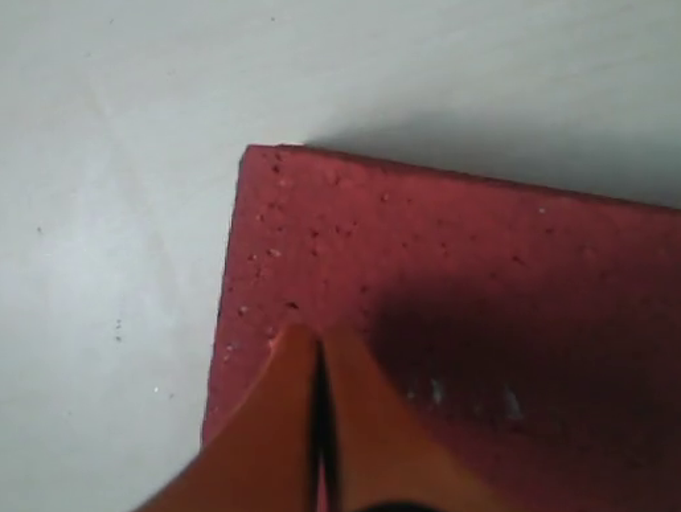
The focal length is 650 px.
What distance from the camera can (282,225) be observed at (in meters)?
0.134

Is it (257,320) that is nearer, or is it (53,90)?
(257,320)

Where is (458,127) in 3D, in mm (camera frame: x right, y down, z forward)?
(32, -35, 179)

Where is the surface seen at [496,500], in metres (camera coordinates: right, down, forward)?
(0.015, 0.024, 0.068)

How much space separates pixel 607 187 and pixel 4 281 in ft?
0.606

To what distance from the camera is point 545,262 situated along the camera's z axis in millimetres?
123

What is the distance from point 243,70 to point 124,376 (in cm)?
10.2

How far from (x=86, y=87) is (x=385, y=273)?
12.2 cm

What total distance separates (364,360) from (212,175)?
10.9 cm

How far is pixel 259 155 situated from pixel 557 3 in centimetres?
9.4

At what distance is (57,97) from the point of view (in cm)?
19.8

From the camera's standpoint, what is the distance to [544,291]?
0.124 m

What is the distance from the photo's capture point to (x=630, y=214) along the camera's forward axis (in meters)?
0.118

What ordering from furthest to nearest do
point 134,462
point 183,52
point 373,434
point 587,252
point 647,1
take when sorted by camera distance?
point 134,462 → point 183,52 → point 647,1 → point 587,252 → point 373,434

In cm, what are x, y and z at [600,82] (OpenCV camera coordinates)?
(6.8, -4.6, 17.2)

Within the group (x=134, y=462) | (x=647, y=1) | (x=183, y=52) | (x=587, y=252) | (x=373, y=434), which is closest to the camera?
(x=373, y=434)

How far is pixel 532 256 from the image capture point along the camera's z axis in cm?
12.3

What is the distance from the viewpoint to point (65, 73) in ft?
0.645

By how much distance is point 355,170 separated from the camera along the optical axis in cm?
12.9

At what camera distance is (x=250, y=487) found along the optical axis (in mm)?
71

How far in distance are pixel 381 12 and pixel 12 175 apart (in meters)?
0.127

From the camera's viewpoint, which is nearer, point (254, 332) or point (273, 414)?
point (273, 414)
